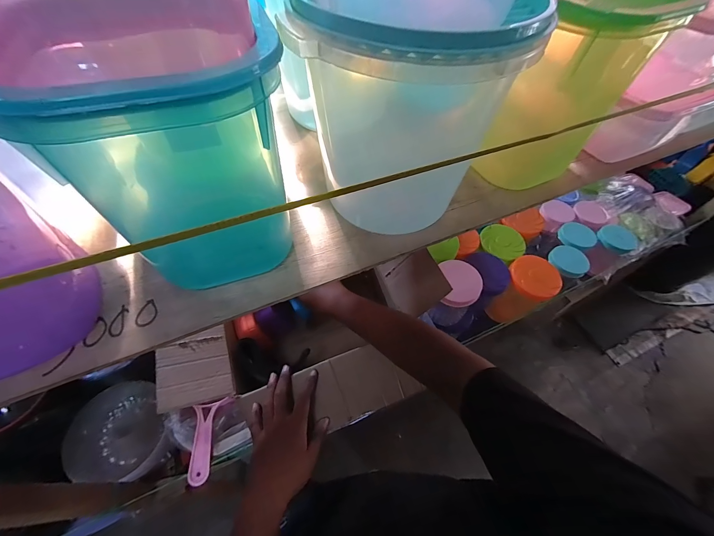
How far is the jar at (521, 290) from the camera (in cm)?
80.4
